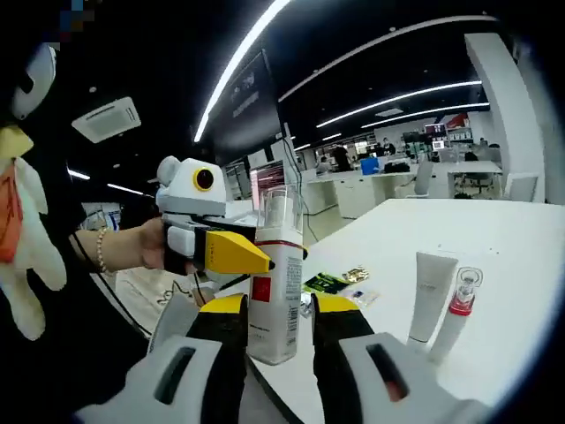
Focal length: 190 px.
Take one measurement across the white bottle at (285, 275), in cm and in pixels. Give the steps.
Actual size ≈ 2.6 cm
Edge pixels: (258, 274), (301, 277)
Apparent size = √((301 - 258)² + (277 - 274)²) = 43 px
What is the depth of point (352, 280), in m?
0.465
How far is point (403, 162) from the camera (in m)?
2.160
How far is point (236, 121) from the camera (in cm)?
73.5
